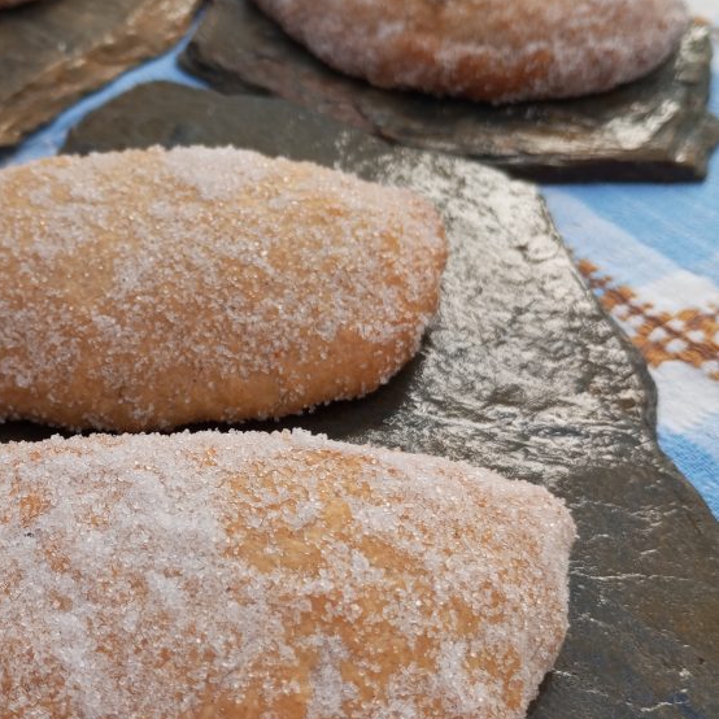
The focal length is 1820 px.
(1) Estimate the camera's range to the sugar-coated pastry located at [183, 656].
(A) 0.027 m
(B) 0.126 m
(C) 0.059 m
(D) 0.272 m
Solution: D
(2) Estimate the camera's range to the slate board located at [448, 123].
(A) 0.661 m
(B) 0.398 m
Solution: B
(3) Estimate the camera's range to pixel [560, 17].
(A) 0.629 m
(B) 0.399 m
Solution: B
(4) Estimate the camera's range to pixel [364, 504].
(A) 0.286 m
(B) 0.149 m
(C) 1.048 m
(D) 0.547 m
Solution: A
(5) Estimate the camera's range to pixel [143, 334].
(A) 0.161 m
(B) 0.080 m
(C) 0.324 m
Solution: C
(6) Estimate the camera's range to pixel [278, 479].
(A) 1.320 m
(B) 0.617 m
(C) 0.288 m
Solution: C
